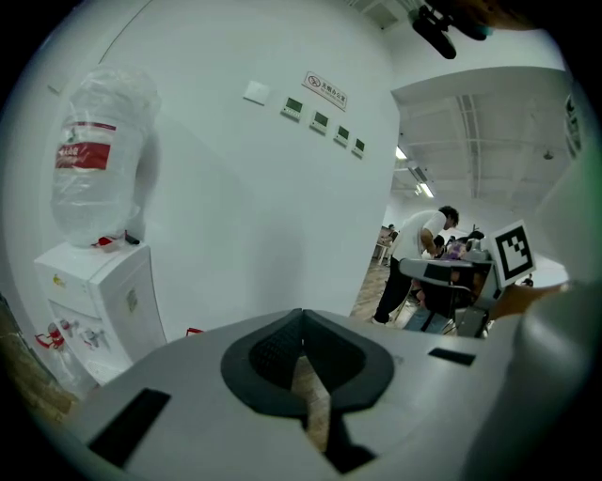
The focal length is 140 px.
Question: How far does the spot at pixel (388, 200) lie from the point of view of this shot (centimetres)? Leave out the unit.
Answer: 92.2

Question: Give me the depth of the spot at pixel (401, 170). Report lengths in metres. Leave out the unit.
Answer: 3.612

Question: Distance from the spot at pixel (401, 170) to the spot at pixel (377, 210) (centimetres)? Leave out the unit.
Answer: 425.0

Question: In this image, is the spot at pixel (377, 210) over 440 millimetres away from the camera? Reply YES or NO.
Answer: YES.

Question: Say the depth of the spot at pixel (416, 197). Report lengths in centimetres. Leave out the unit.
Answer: 511.5

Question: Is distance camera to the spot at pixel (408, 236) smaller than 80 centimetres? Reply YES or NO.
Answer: NO.

